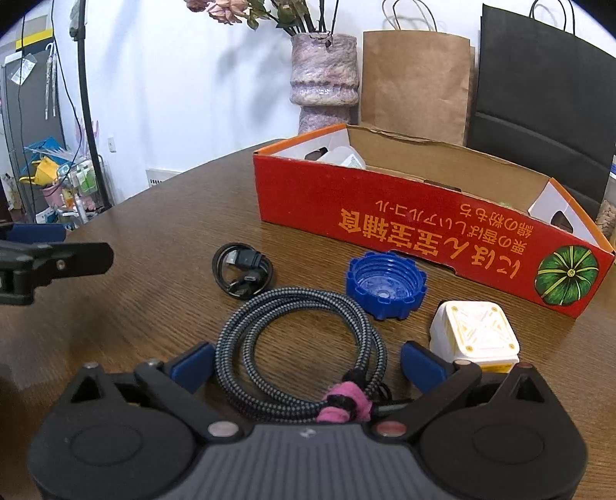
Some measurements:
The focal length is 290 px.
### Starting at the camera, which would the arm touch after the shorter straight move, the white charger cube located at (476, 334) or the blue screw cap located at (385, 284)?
the white charger cube

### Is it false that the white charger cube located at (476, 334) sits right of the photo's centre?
no

